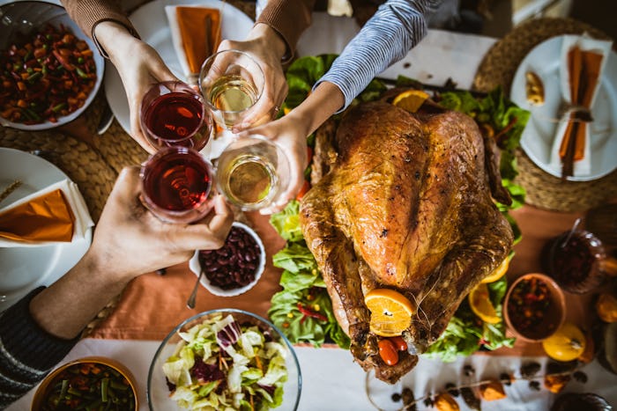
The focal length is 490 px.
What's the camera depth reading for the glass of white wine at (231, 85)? It's about 56.0 cm away.
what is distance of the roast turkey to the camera 60.4 cm.
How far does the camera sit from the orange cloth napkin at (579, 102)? Somewhere near 81.9 cm.
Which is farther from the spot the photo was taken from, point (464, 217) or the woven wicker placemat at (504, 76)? Farther: the woven wicker placemat at (504, 76)
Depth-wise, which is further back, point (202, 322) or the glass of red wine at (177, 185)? point (202, 322)
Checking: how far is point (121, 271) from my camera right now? Maybe 53.9 cm.
